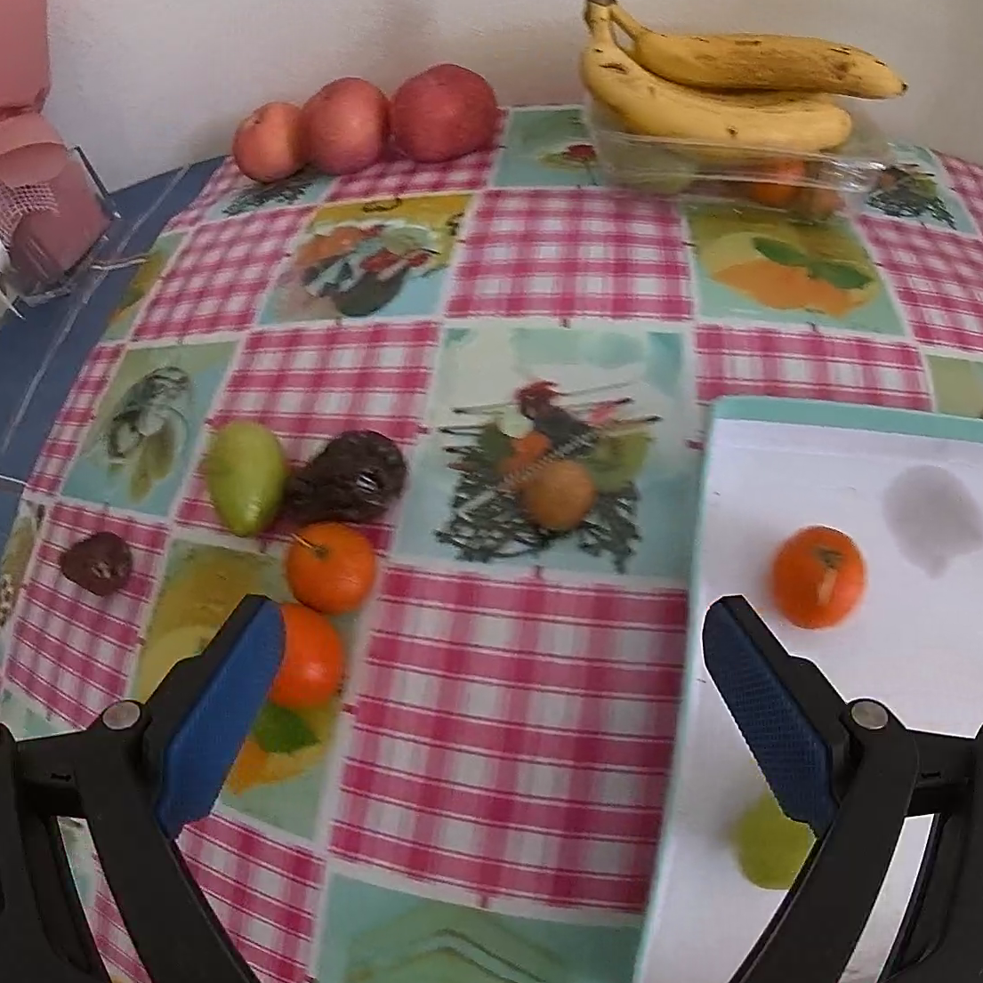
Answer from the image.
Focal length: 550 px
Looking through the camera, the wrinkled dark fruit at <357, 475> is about 20.8 centimetres away.
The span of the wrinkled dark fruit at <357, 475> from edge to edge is 3.5 centimetres.
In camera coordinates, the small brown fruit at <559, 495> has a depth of 19.8 centimetres.
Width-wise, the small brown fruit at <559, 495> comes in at 2.5 centimetres.
